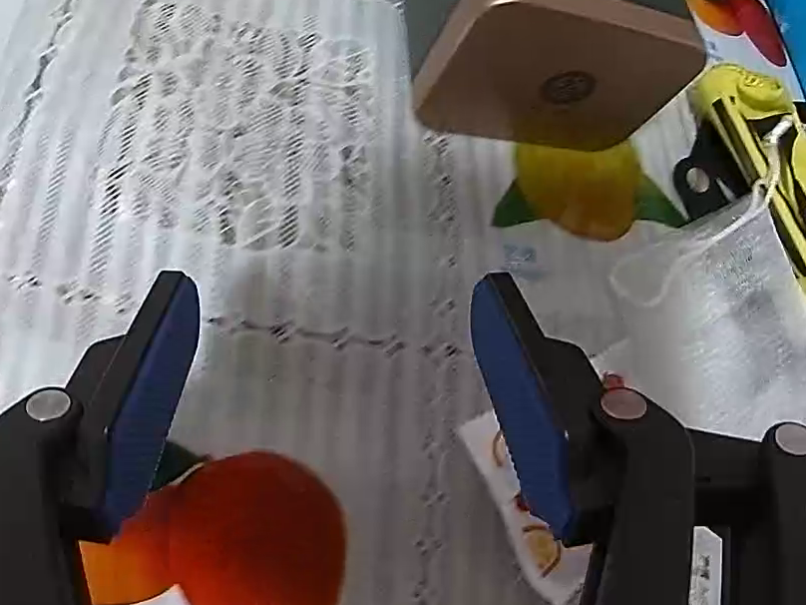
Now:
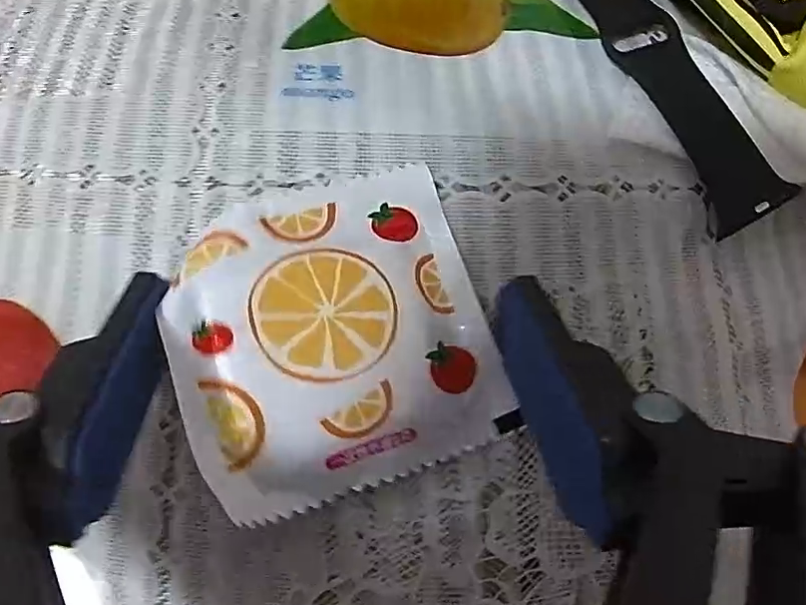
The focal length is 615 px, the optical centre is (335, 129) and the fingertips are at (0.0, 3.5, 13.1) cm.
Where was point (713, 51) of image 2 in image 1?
[770, 259]
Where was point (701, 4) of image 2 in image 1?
[773, 221]
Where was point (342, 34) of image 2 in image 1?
[530, 213]
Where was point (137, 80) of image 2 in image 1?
[372, 242]
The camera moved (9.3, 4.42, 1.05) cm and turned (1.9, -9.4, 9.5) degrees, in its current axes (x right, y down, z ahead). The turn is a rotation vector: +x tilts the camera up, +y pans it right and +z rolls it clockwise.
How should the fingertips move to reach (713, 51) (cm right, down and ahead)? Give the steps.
Same point in image 1: (770, 259)
Lens distortion: too large to triangulate
Depth by eye ≈ 14.8 cm
Right of the camera ≈ 10.6 cm
Down from the camera ≈ -2.2 cm
Offset = (right, down, depth) - fingertips = (10.6, -2.2, 14.8) - (0.0, 3.5, 13.1) = (10.6, -5.7, 1.7) cm
Between the fingers? no
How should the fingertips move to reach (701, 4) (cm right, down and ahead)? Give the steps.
Same point in image 1: (773, 221)
Lens distortion: too large to triangulate
Depth by eye ≈ 14.7 cm
Right of the camera ≈ 10.2 cm
Down from the camera ≈ -3.5 cm
Offset = (right, down, depth) - fingertips = (10.2, -3.5, 14.7) - (0.0, 3.5, 13.1) = (10.2, -7.0, 1.6) cm
Between the fingers? no
